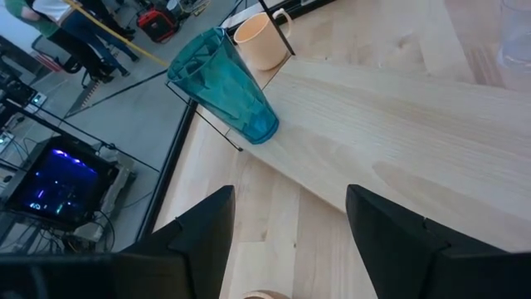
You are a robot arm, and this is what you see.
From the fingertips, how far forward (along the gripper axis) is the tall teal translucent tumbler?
21.5 centimeters more.

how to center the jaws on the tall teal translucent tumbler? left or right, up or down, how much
Correction is 7.6 centimeters left and 3.6 centimeters up.

